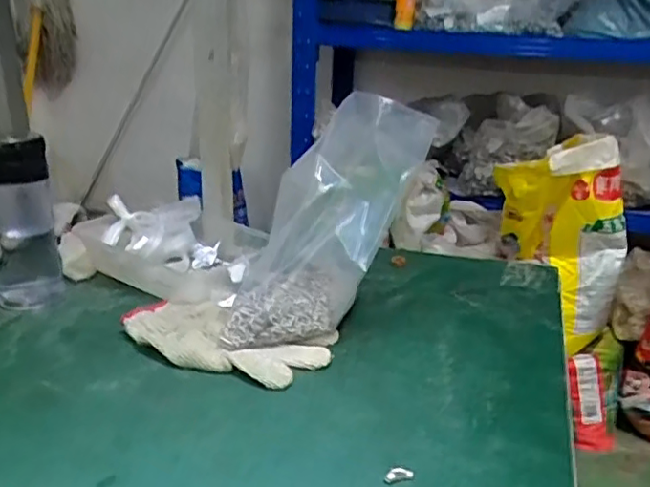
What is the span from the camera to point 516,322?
0.660 meters

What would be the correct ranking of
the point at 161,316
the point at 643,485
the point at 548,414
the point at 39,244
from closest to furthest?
the point at 548,414 → the point at 161,316 → the point at 39,244 → the point at 643,485

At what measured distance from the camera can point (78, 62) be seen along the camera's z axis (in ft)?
8.774

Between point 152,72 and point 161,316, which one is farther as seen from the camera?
point 152,72

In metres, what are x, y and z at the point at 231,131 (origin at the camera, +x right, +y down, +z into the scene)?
(-0.123, -0.149, 0.813)

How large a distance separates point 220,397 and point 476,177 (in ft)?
5.189

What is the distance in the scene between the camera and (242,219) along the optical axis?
260.3 cm

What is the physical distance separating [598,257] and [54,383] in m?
1.422

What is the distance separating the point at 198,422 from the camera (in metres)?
0.493

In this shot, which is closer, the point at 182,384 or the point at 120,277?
the point at 182,384

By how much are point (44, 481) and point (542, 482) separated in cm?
34.6

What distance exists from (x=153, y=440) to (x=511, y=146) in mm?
1690

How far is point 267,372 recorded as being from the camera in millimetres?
541

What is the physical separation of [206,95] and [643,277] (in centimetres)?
151.3

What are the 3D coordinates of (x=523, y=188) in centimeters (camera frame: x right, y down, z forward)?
(52.3, -14.5, 158.9)

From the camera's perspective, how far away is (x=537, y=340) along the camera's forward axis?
2.050 ft

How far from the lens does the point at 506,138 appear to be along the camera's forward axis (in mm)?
2049

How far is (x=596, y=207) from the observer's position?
1575mm

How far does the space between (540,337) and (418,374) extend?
160 millimetres

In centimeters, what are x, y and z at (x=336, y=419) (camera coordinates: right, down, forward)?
(1.0, 14.2, 49.1)

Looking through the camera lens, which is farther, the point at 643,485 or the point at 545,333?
the point at 643,485

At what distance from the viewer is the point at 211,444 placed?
46.3cm

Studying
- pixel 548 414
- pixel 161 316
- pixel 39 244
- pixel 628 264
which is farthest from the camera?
pixel 628 264
